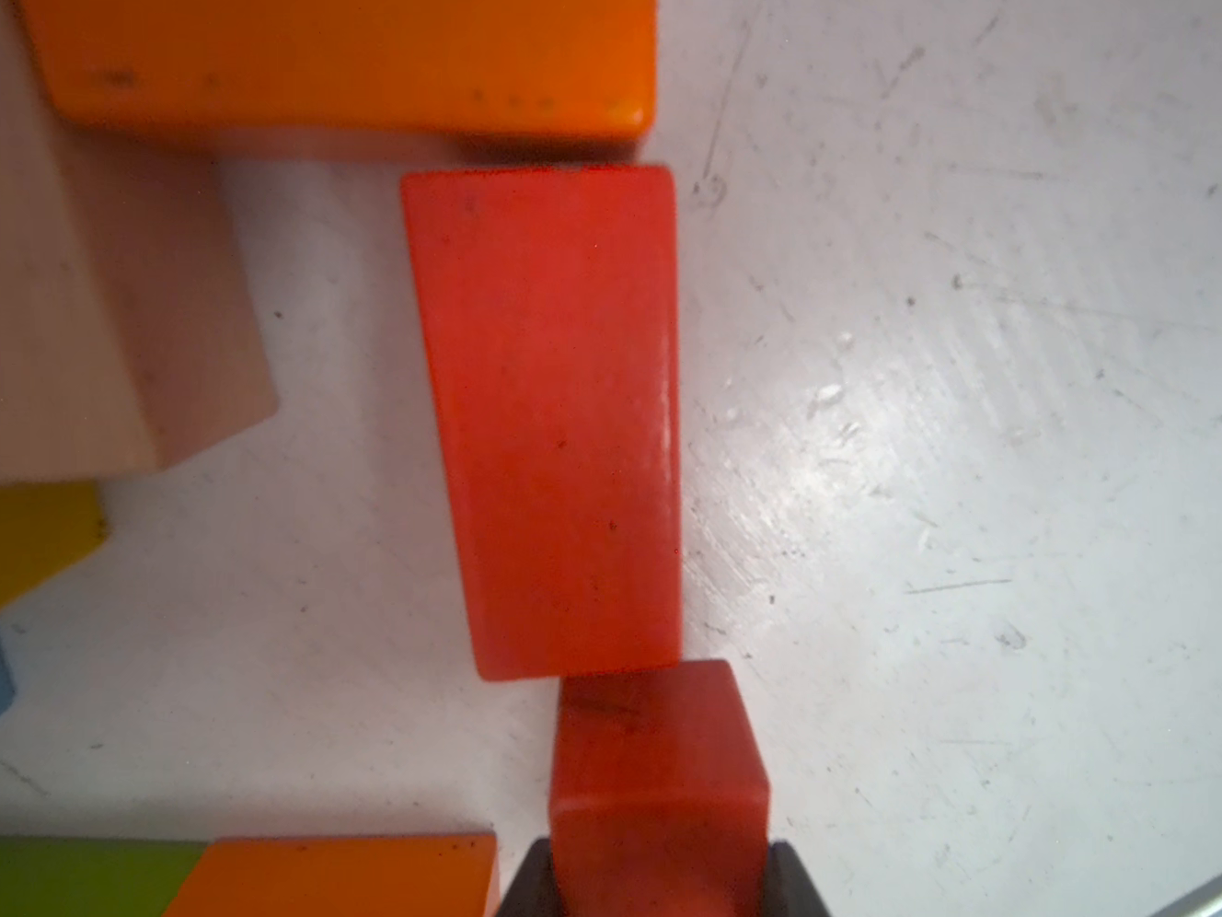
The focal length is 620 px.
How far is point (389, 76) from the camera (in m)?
0.061
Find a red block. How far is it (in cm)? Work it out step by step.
Location: (541, 253)
Endpoints: (537, 170), (553, 675)
Span in the image = √((553 − 537)² + (675 − 170)²) = 505 px
Actual span ≈ 5.9 cm
Distance from the camera = focal length × actual span ÷ span in the image = 620 × 5.9 ÷ 505 = 7.2 cm
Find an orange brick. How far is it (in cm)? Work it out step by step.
Location: (210, 65)
Endpoints: (40, 69), (654, 69)
Span in the image = 654 − 40 = 614 px
Actual span ≈ 5.9 cm
Distance from the camera = focal length × actual span ÷ span in the image = 620 × 5.9 ÷ 614 = 6.0 cm
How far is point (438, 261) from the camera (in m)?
0.068
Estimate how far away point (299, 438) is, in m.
0.102
